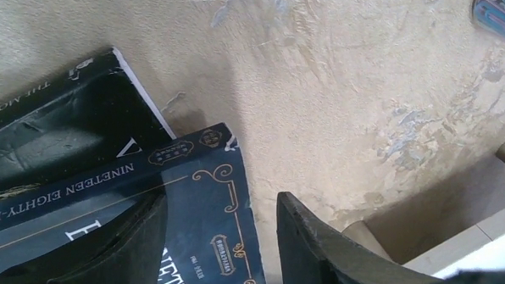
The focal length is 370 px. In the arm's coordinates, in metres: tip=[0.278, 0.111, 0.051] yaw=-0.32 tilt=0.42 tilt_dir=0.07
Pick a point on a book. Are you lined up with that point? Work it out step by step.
Book: at (82, 119)
Going straight down, the gripper lands at: (212, 184)
Gap right in the image: about -0.043 m
Gap up in the image: about 0.034 m
Image right, in the arm's axes = (cos(yaw), sin(yaw)) = (cos(-0.32), sin(-0.32)) = (0.949, -0.315)
Image up, in the arm's axes = (-sin(yaw), cos(yaw)) = (0.315, 0.949)
Move = gap right * image right + gap up * image up = -0.043 * (0.949, -0.315) + 0.034 * (0.315, 0.949) = (-0.030, 0.046) m
New position = tip + move = (0.278, 0.111) + (-0.030, 0.046) = (0.248, 0.157) m
Distance to move = sqrt((-0.030)^2 + 0.046^2) = 0.055 m
Lined up (within 0.02 m)? 0.055 >= 0.02, so no
